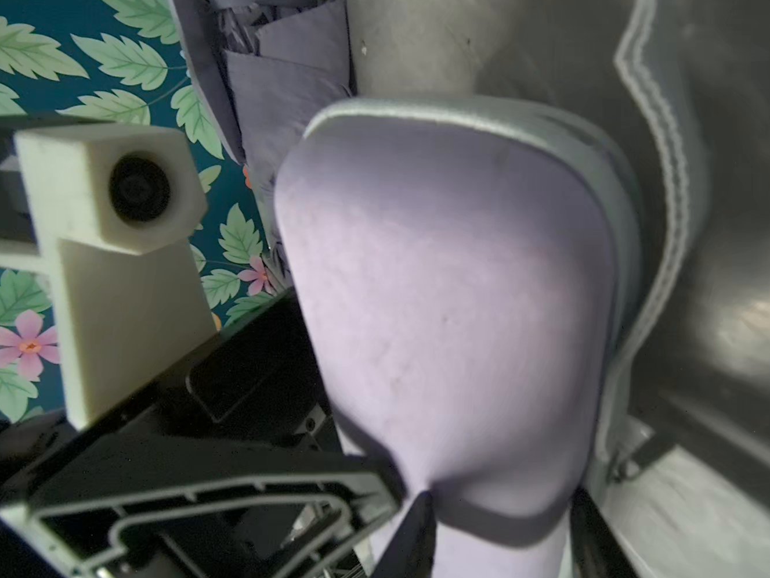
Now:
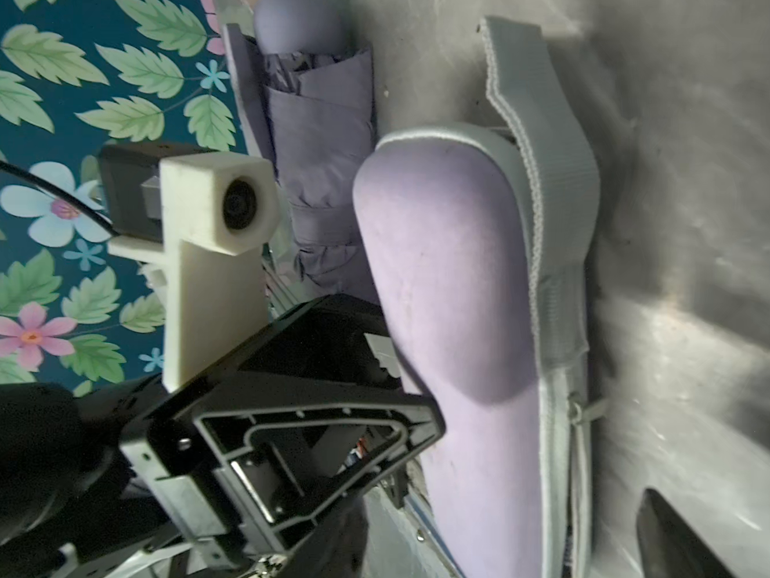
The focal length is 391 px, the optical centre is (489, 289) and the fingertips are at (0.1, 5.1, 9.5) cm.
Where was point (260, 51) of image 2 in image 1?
[212, 8]
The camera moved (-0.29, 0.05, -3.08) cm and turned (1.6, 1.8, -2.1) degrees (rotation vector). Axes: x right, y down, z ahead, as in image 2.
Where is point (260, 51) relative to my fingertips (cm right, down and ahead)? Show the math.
Match in image 1: (212, 8)
Lens distortion: small
With the camera's turn undone = (212, 8) rotated by (-1.6, -1.8, 2.1) degrees = (209, 8)
Shift in x = 209 − 260 = -51 px
Pixels from centre = 209 − 489 = -280 px
Depth = (focal length × move right − pixels from centre × move ahead) / shift = (391 × (-0.29) − (-280) × (-3.08)) / (-51) = (-113.39 − 862.4) / (-51) = -975.79 / (-51) = 19.1 cm
Right of the camera ≈ -11.3 cm
Down from the camera ≈ -10.8 cm
From the fingertips = (right, down, depth) − fingertips = (-11.3, -10.8, 19.1) − (0.1, 5.1, 9.5) = (-11.4, -15.9, 9.6) cm
Would the fingertips close on that exact spot? no
